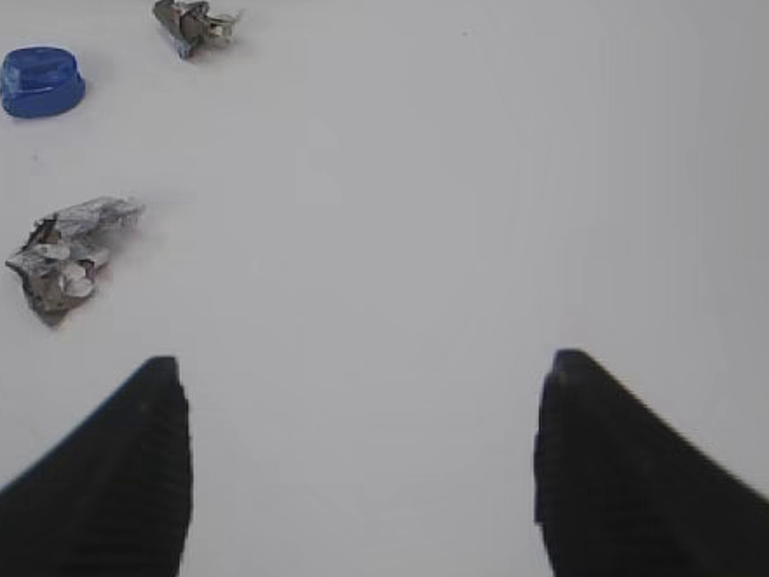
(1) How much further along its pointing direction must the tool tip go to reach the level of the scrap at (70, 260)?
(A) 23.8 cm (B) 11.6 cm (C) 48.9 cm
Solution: A
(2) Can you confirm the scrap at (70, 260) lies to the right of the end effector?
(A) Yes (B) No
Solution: B
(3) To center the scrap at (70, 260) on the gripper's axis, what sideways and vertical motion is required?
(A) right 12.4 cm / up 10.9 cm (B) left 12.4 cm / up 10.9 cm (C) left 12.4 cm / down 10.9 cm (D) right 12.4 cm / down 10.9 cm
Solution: C
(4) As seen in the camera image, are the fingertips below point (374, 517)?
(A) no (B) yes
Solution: A
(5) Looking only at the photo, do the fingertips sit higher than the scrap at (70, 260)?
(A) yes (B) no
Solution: B
